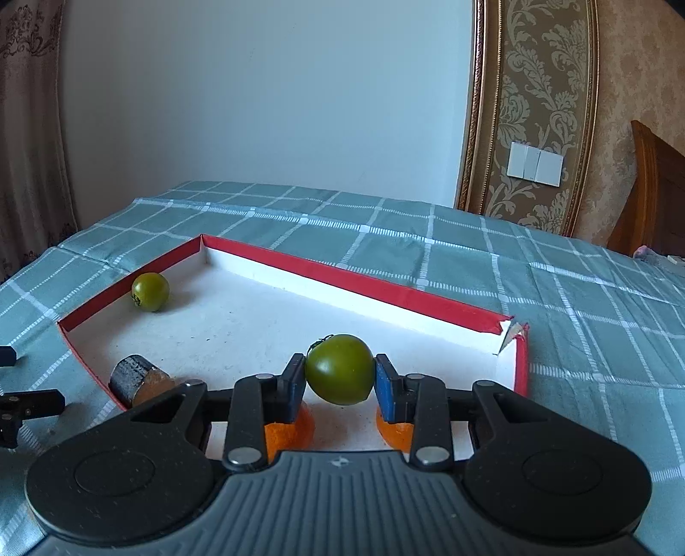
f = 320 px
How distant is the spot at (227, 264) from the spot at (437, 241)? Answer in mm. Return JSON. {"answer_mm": 270}
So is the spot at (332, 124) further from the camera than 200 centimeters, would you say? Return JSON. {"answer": false}
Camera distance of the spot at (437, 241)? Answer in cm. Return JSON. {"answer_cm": 41.6}
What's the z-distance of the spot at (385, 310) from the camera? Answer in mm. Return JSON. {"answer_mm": 261}
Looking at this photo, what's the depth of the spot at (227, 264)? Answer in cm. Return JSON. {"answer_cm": 32.0}
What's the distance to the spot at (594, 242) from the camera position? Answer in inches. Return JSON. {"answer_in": 32.6}
